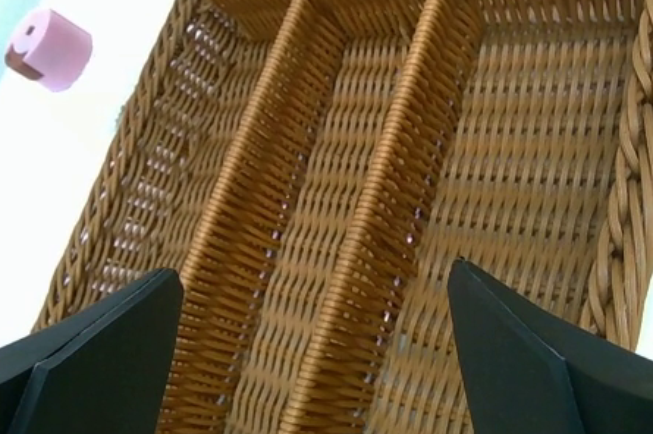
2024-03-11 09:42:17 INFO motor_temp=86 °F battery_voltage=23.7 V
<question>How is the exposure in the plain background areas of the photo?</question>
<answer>The background is very bright and looks washed out to nearly white.</answer>
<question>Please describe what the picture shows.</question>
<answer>A brown woven basket with divided compartments sits on a white surface, with a pink object at the upper left and two dark gripper fingers at the bottom.</answer>
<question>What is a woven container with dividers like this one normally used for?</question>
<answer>It is normally used for storing and sorting small items such as cutlery.</answer>
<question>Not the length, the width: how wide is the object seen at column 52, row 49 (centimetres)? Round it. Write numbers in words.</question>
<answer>five centimetres</answer>
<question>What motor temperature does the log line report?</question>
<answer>The log line reports a motor temperature of 86 °F.</answer>
